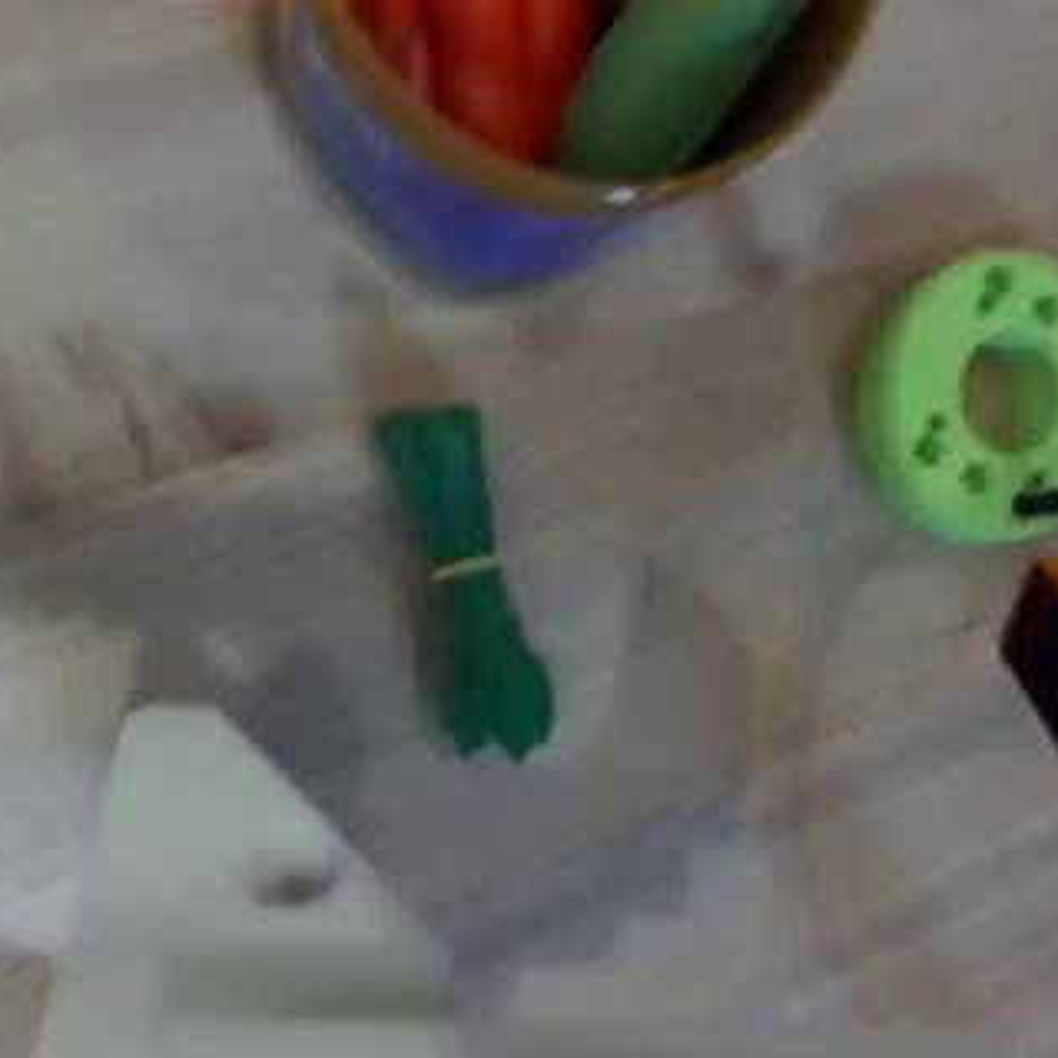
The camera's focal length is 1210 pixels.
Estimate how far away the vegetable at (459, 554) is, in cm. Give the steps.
Real size ≈ 10.5 cm
Edge pixels: (426, 410), (507, 758)
Apparent size = √((507 - 426)² + (758 - 410)²) = 357 px
Depth = focal length · real size / apparent size = 1210 · 10.5 / 357 = 35.6 cm
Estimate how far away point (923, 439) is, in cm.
38.3
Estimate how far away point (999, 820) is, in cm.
39.6
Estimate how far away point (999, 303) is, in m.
0.390
